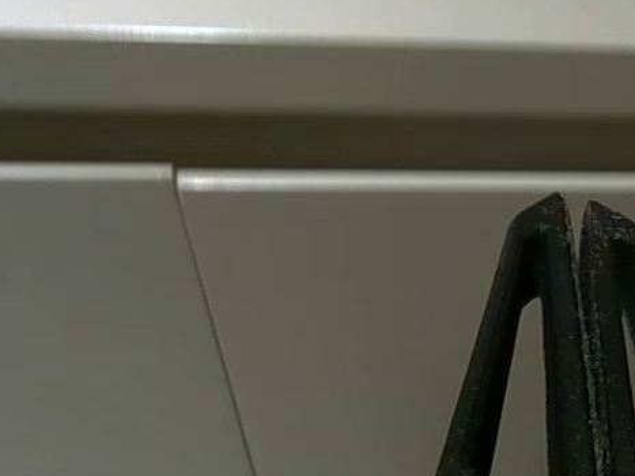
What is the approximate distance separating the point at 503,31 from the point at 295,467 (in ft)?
0.779

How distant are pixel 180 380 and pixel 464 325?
0.105 metres

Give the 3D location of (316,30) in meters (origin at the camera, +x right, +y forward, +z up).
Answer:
(0.001, 0.221, 0.050)

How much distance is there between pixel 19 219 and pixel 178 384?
93 mm

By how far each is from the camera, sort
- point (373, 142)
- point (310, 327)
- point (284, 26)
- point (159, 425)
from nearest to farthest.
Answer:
point (284, 26)
point (373, 142)
point (310, 327)
point (159, 425)

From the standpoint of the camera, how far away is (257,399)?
348 millimetres

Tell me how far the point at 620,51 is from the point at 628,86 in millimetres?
12

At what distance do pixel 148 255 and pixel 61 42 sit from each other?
0.076 metres

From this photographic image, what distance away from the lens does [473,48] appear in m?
0.218

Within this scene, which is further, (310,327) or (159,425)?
(159,425)

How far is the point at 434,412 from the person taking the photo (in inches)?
13.96

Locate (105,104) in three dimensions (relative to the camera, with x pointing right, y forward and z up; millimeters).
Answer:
(-51, 238, 33)

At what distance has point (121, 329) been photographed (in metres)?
0.310

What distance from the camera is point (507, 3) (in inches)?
8.82

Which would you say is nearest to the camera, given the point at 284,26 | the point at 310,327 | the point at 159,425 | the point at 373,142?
the point at 284,26

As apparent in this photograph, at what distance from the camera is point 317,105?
0.234 metres

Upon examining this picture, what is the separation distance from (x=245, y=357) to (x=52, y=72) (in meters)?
0.130

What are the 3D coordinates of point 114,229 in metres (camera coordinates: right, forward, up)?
(-0.056, 0.272, 0.002)

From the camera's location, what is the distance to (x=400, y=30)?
0.220 m

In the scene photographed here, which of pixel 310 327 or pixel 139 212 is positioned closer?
pixel 139 212

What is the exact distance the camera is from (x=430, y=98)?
0.757 ft

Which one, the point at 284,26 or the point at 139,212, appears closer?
the point at 284,26

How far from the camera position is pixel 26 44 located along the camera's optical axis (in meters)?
0.226
